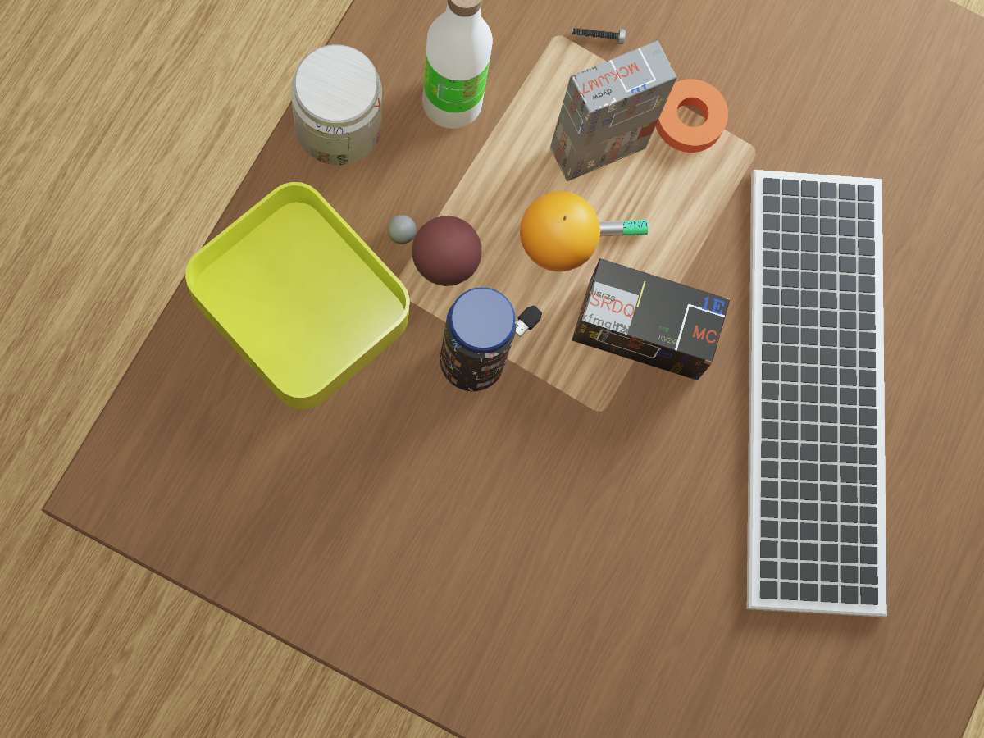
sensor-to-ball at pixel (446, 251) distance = 1.50 m.
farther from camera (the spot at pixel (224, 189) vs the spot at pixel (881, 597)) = The spot at pixel (224, 189).
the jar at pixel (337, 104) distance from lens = 1.48 m.
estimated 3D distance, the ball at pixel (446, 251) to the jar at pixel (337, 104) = 0.17 m.
